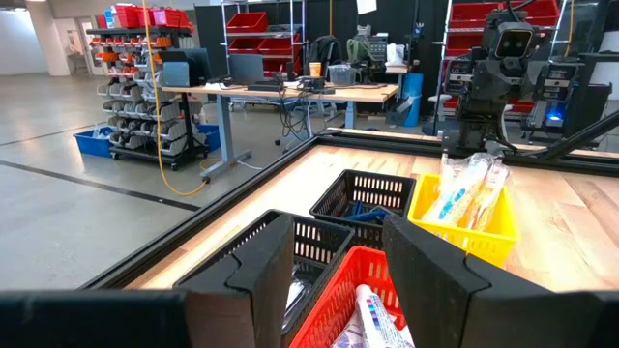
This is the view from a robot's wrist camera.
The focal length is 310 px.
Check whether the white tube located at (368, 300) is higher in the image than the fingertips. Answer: no
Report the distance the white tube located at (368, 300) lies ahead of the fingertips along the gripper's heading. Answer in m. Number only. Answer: 0.127
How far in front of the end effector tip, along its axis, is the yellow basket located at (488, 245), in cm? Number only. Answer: 18.5
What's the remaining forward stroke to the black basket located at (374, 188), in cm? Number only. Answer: 36.3
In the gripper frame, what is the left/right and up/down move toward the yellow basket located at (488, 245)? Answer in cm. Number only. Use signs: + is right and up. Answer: +17.3, -12.1
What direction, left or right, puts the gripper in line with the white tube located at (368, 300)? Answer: right
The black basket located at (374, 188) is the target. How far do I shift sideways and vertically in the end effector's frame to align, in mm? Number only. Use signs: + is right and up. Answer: +87, -130
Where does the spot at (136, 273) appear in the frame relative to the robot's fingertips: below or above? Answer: below
